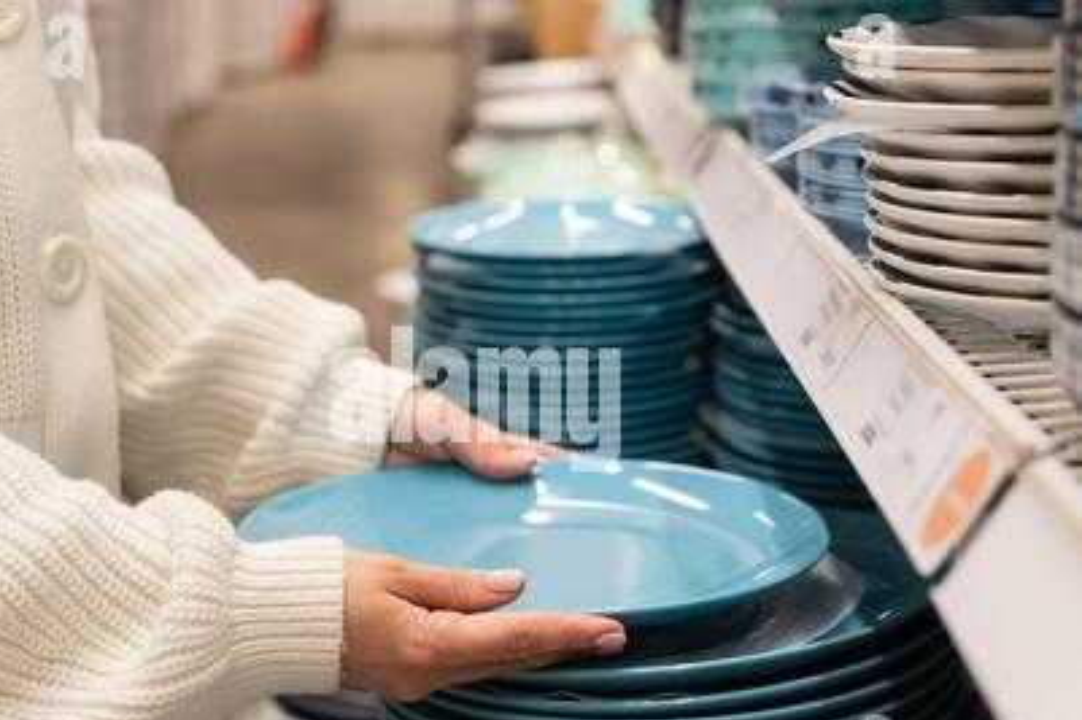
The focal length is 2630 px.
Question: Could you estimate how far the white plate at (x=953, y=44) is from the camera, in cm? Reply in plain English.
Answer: The estimated depth of the white plate at (x=953, y=44) from the camera is 157 cm.

